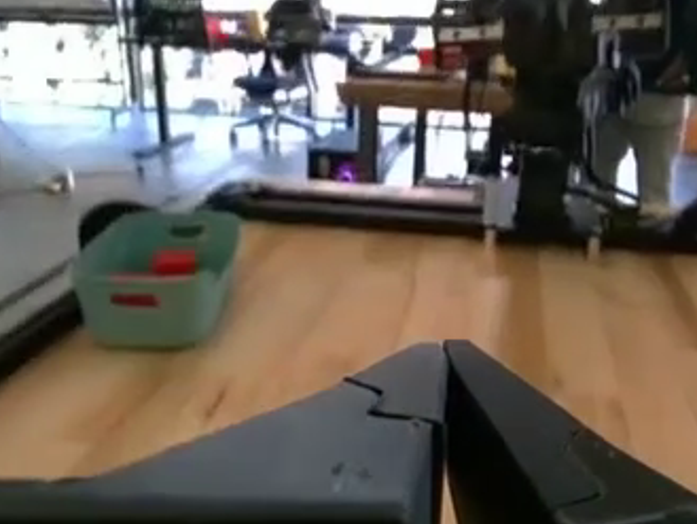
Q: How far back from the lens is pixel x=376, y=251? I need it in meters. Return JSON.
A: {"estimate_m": 0.697}
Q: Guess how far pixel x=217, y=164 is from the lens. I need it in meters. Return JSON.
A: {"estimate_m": 4.324}
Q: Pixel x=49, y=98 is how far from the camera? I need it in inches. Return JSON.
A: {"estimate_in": 191.5}
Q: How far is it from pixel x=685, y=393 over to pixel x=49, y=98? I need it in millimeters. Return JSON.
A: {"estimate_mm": 5135}
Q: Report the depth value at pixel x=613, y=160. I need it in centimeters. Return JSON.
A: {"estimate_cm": 71.2}
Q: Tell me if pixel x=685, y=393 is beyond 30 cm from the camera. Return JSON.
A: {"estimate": true}
